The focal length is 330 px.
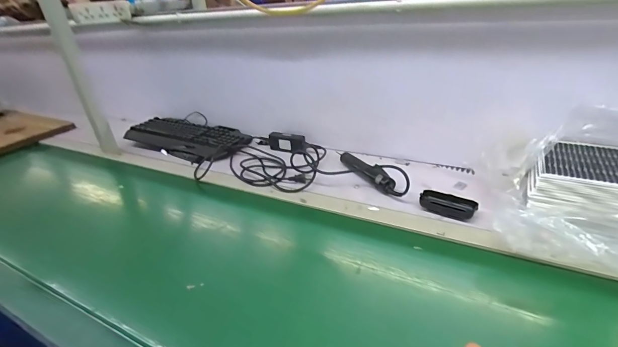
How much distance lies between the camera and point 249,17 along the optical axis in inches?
60.41

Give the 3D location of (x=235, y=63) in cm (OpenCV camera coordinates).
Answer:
(-35.6, -53.4, 160.4)

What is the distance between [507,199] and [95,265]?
5.885 feet

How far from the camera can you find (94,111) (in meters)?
1.026

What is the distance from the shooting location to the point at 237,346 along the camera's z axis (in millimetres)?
2056

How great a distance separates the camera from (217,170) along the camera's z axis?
2.861ft

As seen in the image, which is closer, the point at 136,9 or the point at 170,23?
the point at 136,9

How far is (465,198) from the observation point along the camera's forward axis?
2.251ft

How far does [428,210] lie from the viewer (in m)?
0.699

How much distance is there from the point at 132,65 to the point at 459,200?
3.511 feet

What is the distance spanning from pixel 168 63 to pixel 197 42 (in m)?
0.175

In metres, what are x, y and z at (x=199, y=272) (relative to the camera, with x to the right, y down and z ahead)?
(-0.623, 0.563, 1.881)

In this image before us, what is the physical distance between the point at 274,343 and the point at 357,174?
1794 millimetres

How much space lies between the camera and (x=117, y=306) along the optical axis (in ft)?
5.790

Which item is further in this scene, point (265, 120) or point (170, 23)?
point (265, 120)

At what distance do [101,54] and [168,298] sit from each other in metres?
1.400

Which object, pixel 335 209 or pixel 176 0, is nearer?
pixel 335 209

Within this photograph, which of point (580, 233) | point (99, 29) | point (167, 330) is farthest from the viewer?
point (167, 330)

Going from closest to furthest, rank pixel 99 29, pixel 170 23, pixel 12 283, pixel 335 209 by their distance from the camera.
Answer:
pixel 335 209 < pixel 12 283 < pixel 99 29 < pixel 170 23

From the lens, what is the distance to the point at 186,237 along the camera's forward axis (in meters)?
1.613

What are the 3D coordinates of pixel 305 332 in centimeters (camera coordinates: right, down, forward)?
(-2.3, 98.6, 206.1)

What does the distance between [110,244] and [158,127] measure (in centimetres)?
84.0

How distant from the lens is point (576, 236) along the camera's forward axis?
496mm
